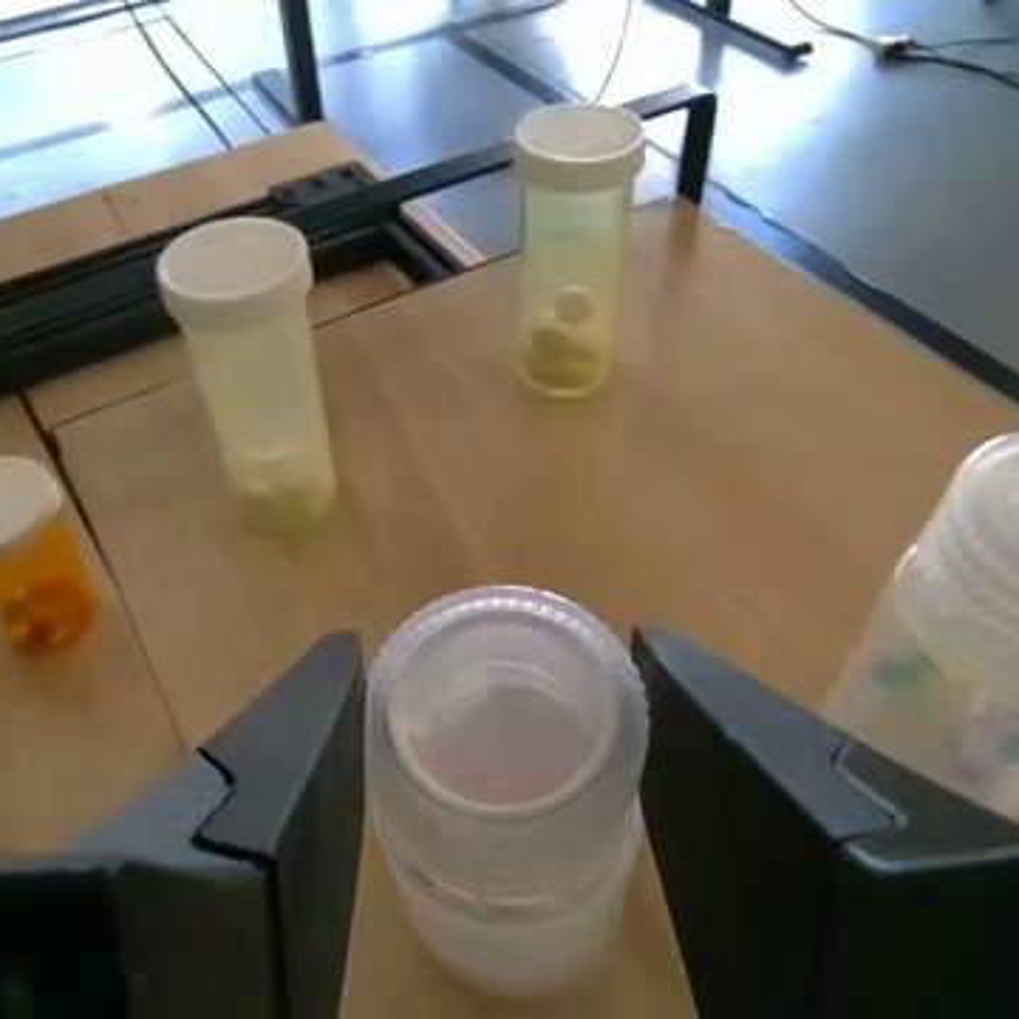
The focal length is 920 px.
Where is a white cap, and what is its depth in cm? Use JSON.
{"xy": [236, 273], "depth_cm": 15.9}
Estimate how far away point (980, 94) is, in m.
2.50
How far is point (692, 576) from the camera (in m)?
0.19
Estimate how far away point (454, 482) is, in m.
0.21
